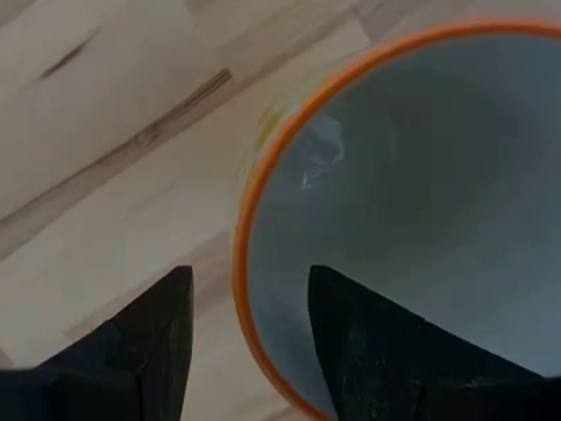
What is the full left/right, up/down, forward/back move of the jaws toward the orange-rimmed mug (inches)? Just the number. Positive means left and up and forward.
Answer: [-3.0, +0.5, +2.5]
